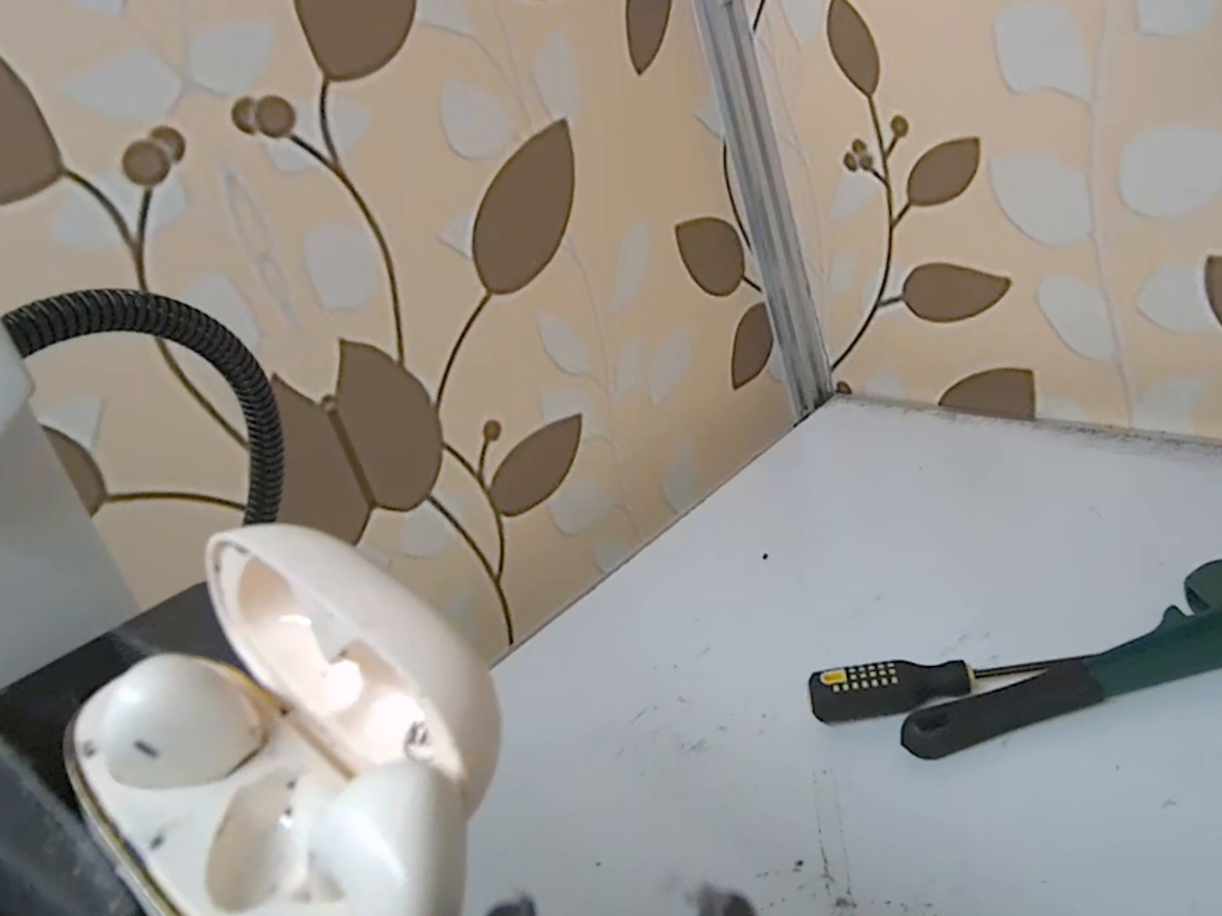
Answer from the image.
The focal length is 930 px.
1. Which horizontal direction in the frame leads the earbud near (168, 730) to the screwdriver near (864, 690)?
Right
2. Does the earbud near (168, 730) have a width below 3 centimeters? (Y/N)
Y
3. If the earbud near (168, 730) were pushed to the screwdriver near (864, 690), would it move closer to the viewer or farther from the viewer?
Farther
